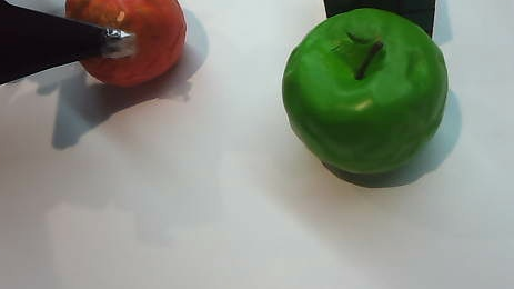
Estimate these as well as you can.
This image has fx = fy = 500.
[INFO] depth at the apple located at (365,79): 22.8cm.
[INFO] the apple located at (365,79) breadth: 7.7cm.
